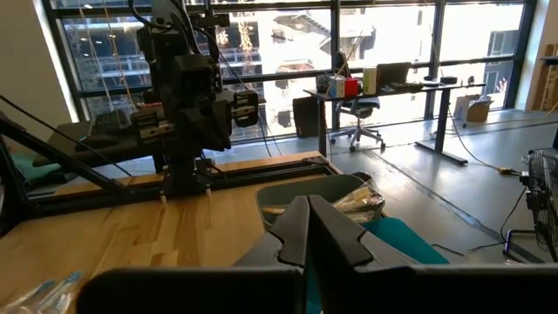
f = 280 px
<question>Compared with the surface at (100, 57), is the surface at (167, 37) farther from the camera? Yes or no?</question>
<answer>no</answer>
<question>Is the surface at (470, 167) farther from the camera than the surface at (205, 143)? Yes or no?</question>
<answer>yes</answer>
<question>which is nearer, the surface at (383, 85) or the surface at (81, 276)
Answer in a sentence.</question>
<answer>Measured from the camera, the closer of the surface at (383, 85) and the surface at (81, 276) is the surface at (81, 276).</answer>
